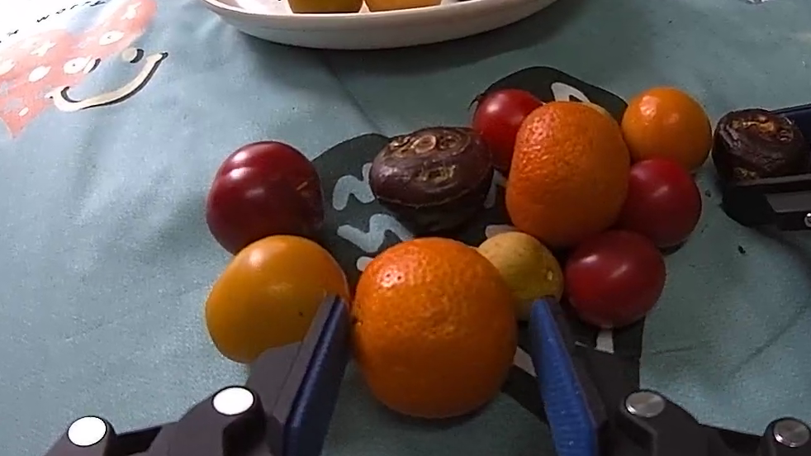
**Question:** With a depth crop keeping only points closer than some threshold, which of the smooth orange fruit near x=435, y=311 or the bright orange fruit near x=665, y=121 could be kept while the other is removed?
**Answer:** The smooth orange fruit.

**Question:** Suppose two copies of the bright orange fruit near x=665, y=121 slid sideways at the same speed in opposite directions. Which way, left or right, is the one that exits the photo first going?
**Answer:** Right.

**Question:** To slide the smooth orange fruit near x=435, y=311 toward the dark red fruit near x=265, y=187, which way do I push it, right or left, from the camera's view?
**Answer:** Left.

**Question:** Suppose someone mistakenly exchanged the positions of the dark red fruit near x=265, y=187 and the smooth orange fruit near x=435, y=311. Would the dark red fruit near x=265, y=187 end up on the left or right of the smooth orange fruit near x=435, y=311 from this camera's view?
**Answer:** Right.

